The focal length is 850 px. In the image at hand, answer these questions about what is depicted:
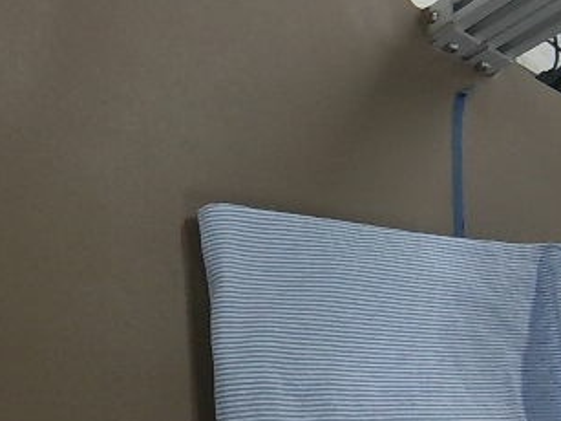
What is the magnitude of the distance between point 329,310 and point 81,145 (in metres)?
0.166

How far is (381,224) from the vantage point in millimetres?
534

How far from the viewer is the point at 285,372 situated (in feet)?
1.463

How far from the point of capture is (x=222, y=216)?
45.7 centimetres

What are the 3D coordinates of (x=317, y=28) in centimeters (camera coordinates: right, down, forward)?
(2.3, -11.8, 56.0)

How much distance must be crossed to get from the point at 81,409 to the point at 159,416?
41 mm

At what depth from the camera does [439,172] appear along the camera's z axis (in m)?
0.586

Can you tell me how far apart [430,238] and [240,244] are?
0.145m

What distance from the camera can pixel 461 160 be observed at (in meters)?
0.606

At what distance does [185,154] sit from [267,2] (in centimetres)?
13.8

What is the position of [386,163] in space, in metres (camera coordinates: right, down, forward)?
(0.067, -0.030, 0.556)

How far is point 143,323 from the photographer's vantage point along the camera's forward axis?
407mm

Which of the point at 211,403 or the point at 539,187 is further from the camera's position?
the point at 539,187

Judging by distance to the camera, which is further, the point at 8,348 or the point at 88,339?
the point at 88,339

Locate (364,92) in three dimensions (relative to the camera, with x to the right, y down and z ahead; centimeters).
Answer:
(5.4, -7.7, 56.8)

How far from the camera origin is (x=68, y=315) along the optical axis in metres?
0.384

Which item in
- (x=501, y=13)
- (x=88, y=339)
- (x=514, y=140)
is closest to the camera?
(x=88, y=339)

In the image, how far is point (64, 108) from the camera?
420 millimetres

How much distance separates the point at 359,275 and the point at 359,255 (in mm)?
12

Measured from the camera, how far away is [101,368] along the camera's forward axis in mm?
385

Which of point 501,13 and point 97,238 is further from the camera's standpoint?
point 501,13

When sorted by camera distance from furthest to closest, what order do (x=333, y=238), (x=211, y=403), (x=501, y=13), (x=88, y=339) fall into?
1. (x=501, y=13)
2. (x=333, y=238)
3. (x=211, y=403)
4. (x=88, y=339)

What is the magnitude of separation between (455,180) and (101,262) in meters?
0.282
